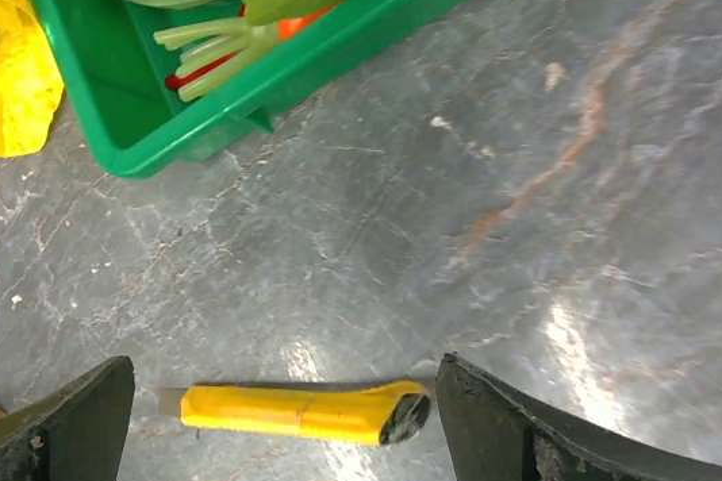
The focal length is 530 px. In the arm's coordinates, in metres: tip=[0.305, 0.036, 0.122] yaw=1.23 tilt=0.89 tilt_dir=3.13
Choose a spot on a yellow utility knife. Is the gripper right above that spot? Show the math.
Yellow utility knife: pixel (386, 414)
Going straight down, the gripper lands at: (370, 332)
Gap right in the image ≈ 0.012 m
Gap up in the image ≈ -0.033 m
Image right, in the arm's axes = (cos(yaw), sin(yaw)) = (cos(1.23), sin(1.23)) = (0.334, 0.942)
Image up, in the arm's axes = (-sin(yaw), cos(yaw)) = (-0.942, 0.334)
Move = gap right × image right + gap up × image up = 0.012 × (0.334, 0.942) + (-0.033) × (-0.942, 0.334) = (0.035, 0.000) m
Goal = tip + move = (0.305, 0.036) + (0.035, 0.000) = (0.340, 0.036) m
Length of the move = √(0.035² + 0.000²) = 0.035 m
Lined up (within 0.02 m)? 0.035 ≥ 0.02, so no
